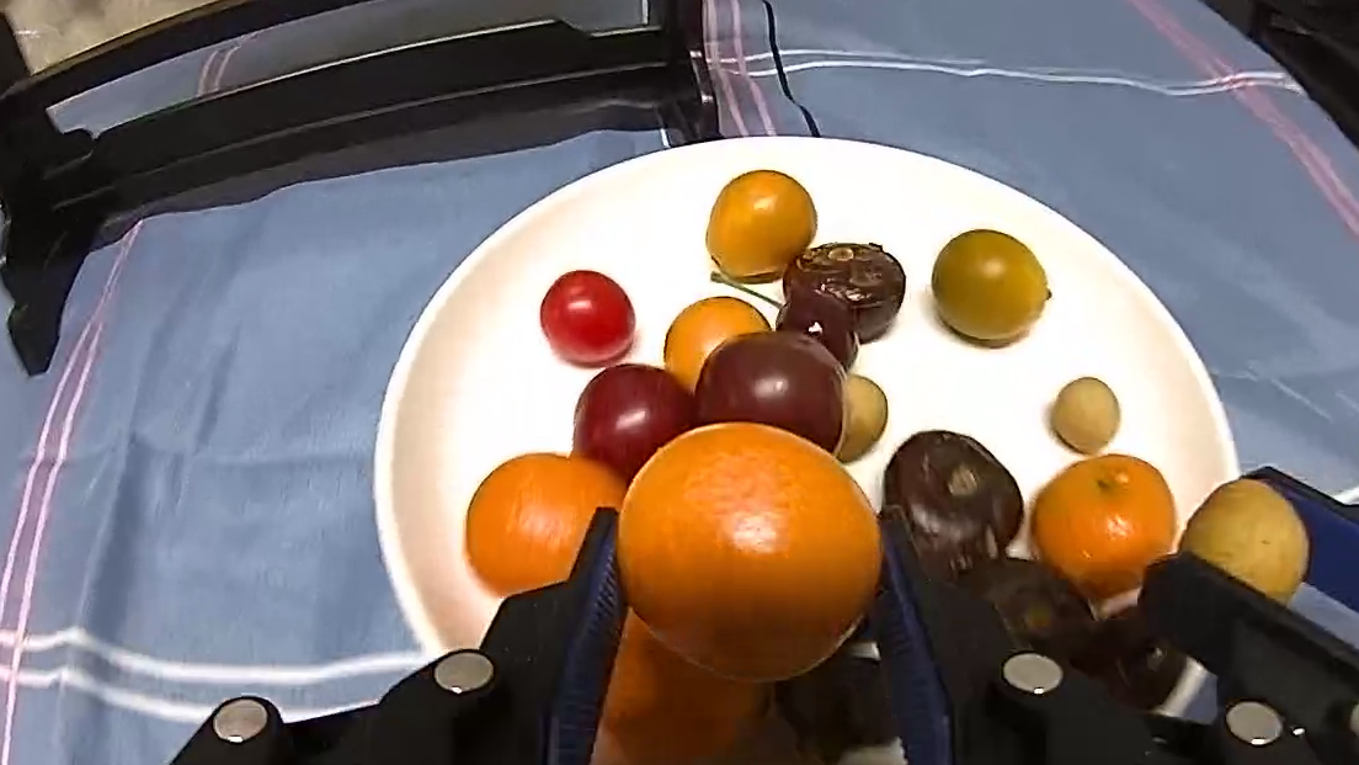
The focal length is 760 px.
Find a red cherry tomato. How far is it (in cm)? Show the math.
Location: (585, 309)
Edge pixels: (541, 317), (634, 317)
Size in pixels = 634 − 541 = 93 px
Real size ≈ 3.0 cm
Depth = focal length × real size / size in pixels = 760 × 3.0 / 93 = 24.5 cm
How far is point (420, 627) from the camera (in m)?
0.15
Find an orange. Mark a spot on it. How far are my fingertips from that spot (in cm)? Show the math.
Where the fingertips would meet: at (743, 541), depth ≈ 13.1 cm
Orange: at (750, 554), depth ≈ 9.6 cm
Ahead = object depth − fingertip depth = 9.6 − 13.1 = -3.5 cm
Right of the fingertips ≈ 0.1 cm
Down from the fingertips ≈ -0.7 cm
Distance = √(ahead² + right² + down²) = √((-3.5)² + 0.1² + (-0.7)²) = 3.6 cm
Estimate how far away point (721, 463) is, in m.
0.10
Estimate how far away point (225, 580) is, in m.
0.19
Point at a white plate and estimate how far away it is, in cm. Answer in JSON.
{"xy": [477, 393], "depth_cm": 22.6}
